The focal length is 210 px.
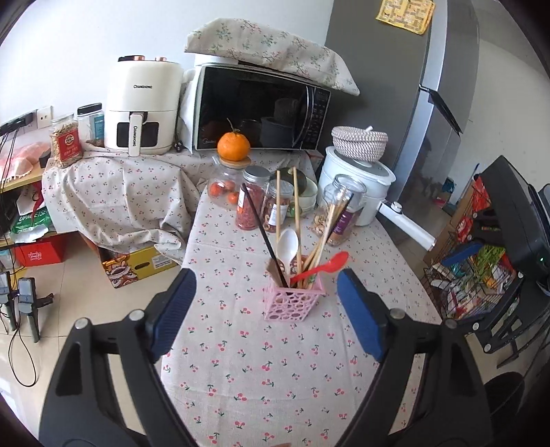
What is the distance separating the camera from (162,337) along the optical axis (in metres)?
0.07

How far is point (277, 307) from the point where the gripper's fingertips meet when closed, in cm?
20.8

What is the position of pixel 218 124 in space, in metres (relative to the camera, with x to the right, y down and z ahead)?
(-0.131, -0.255, 0.540)

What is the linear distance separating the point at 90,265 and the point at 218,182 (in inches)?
25.45

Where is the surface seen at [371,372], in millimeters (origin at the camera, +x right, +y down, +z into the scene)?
(181, 268, 254)

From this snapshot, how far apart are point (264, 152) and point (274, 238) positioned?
34.5 centimetres

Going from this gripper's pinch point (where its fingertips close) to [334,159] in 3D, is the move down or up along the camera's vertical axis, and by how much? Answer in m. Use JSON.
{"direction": "up", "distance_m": 0.189}

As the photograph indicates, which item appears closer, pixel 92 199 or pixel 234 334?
pixel 234 334

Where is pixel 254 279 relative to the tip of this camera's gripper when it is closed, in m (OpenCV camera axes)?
(-0.022, 0.089, 0.266)

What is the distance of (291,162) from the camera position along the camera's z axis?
0.80 metres

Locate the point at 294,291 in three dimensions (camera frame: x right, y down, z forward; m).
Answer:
(0.039, 0.103, 0.273)

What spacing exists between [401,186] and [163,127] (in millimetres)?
812

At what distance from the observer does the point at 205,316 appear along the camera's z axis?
0.31 m

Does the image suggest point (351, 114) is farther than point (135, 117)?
Yes

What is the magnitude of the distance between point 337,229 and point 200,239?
0.32 metres

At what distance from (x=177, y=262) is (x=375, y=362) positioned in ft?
2.15

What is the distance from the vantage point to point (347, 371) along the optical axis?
0.26 metres

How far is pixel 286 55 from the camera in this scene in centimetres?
47.2

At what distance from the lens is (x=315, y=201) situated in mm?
579

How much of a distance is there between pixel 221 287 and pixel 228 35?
22.39 inches

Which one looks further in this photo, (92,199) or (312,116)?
(312,116)

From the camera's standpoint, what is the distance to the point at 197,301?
0.33 m

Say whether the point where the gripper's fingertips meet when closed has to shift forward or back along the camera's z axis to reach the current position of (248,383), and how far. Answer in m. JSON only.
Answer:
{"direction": "forward", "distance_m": 0.100}

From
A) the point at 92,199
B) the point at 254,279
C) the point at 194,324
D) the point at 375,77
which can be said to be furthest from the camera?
the point at 375,77

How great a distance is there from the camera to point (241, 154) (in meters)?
0.50

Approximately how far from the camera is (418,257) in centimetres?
105.6

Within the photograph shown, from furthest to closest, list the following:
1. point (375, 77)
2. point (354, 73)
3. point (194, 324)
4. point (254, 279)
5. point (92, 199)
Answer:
point (354, 73) → point (375, 77) → point (92, 199) → point (254, 279) → point (194, 324)
